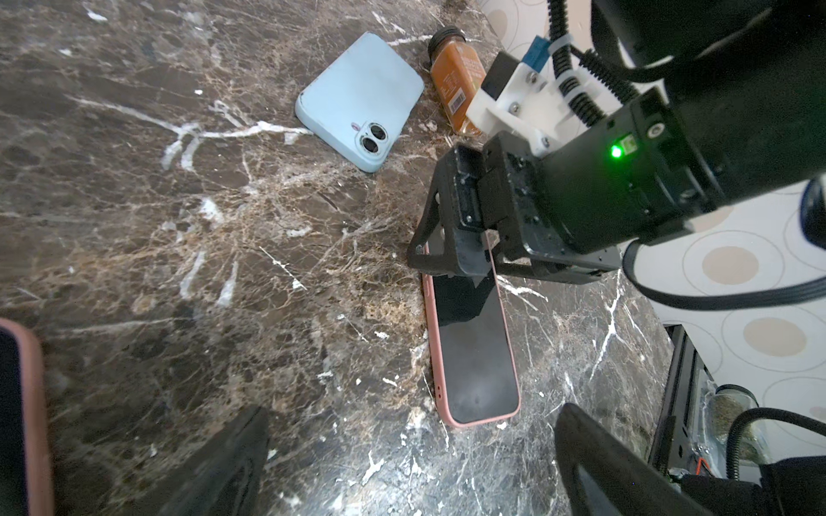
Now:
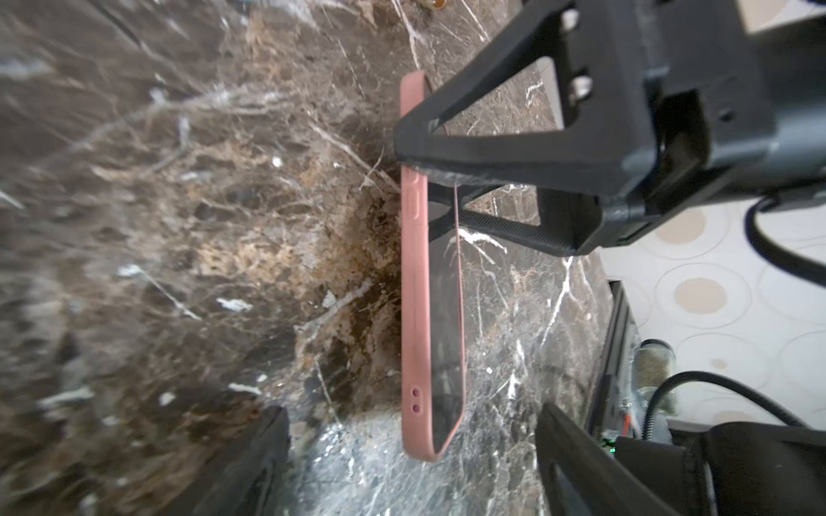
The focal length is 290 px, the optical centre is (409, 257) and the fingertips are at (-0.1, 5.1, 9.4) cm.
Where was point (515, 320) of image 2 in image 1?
[561, 356]
